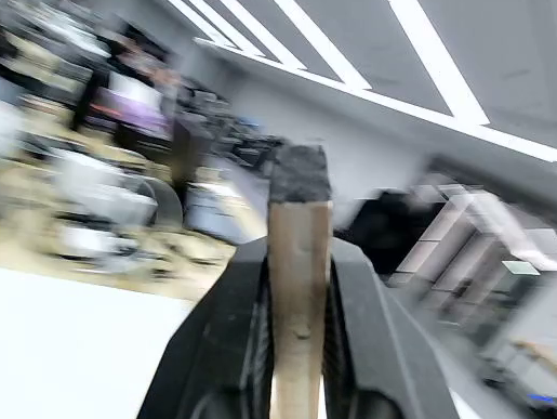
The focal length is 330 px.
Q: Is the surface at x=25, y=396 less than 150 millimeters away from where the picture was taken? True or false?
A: False
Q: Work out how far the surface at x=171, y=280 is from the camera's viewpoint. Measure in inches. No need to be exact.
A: 23
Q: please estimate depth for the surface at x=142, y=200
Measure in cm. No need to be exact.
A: 59
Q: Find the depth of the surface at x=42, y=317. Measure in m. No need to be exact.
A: 0.38
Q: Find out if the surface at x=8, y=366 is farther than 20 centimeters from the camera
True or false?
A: True
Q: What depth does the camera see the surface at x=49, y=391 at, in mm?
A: 305
